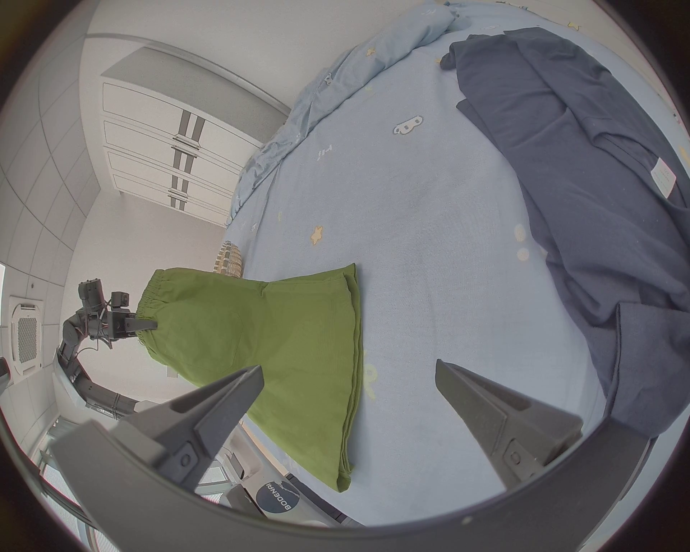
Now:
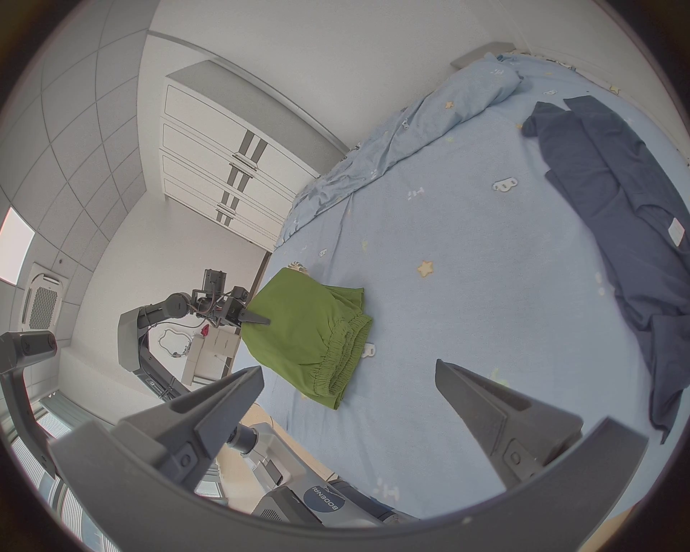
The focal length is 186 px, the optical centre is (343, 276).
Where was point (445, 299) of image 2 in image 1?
[327, 268]
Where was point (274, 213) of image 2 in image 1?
[225, 190]
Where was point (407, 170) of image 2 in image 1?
[325, 129]
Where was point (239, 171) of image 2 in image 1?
[183, 153]
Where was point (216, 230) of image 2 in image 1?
[172, 216]
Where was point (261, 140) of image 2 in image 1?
[198, 118]
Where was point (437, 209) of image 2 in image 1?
[337, 166]
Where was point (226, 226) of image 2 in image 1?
[182, 210]
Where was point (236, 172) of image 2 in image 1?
[180, 154]
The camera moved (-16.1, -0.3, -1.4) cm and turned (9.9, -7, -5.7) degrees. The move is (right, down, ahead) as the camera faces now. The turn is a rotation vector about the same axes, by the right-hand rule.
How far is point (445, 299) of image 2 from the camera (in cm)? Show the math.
Match in image 1: (327, 268)
Lens distortion: too large to triangulate
Depth ≈ 28.6 cm
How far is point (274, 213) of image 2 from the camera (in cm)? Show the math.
Match in image 1: (225, 190)
Lens distortion: too large to triangulate
Depth ≈ 185.3 cm
